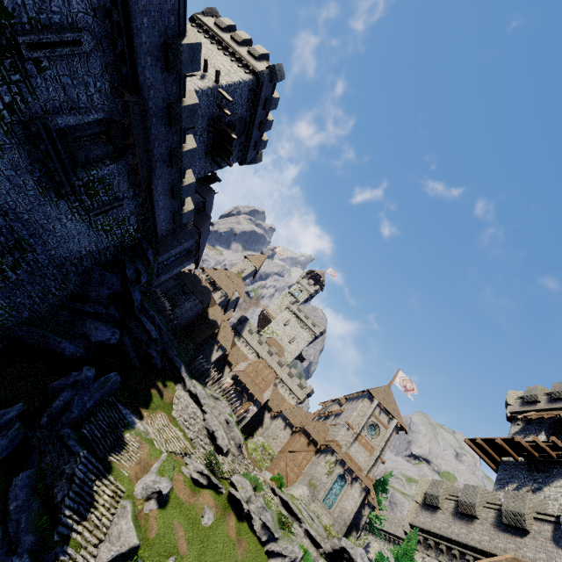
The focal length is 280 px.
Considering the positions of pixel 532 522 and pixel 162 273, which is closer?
pixel 532 522

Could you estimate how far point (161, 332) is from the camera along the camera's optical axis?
28.3m

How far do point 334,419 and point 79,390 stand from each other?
33120 millimetres

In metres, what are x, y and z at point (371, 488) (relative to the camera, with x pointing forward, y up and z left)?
(32.59, -24.09, -10.44)

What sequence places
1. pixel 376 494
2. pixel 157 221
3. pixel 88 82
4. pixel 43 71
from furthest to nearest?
pixel 376 494
pixel 157 221
pixel 88 82
pixel 43 71

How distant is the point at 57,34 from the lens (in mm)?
10688

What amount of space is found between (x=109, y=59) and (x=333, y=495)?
41515 mm

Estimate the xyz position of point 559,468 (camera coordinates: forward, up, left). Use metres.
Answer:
(21.70, -14.48, -21.53)

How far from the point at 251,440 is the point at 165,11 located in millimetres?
41962

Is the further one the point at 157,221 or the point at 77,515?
the point at 157,221

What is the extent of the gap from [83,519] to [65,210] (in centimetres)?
1681

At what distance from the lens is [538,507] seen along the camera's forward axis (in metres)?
15.2

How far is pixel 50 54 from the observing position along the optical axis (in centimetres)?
1096

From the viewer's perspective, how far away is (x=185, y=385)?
30.2 metres

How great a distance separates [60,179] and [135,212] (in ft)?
20.5

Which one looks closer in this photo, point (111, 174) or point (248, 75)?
point (111, 174)

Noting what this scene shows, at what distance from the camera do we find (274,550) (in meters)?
21.5

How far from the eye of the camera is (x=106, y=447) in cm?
1858

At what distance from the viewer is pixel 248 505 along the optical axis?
22672mm

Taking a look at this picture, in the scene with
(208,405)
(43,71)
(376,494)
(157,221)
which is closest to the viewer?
(43,71)

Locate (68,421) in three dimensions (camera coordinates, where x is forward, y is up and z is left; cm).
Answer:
(1756, -875, 1331)

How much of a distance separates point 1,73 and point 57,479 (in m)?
18.8

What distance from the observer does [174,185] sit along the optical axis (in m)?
20.7
